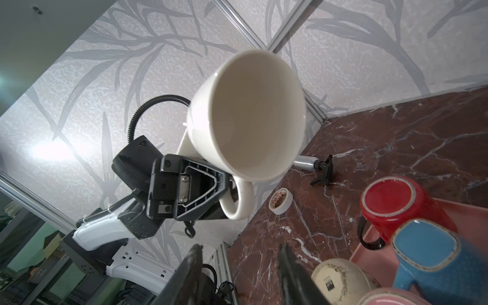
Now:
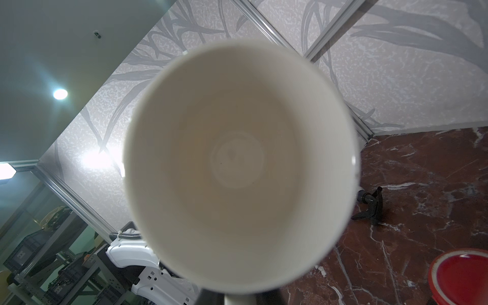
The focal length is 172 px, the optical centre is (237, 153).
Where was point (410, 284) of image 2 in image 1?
[351, 220]
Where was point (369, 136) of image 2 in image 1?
[323, 119]
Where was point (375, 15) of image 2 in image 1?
[323, 10]
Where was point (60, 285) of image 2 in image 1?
out of view
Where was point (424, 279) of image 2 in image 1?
[360, 213]
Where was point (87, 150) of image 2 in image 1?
[37, 137]
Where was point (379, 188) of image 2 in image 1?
[330, 156]
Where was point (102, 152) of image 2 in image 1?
[57, 139]
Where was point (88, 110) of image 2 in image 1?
[36, 91]
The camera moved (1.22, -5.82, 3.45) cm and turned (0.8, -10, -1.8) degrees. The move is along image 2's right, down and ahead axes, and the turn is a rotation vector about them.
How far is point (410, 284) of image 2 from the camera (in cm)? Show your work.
Match in image 1: (351, 220)
Lens distortion: small, but non-square pixels can throw off triangulation
Depth ≈ 29.7 cm
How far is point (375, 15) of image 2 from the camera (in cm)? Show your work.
Match in image 1: (323, 10)
Lens distortion: small, but non-square pixels can throw off triangulation
Depth ≈ 41.2 cm
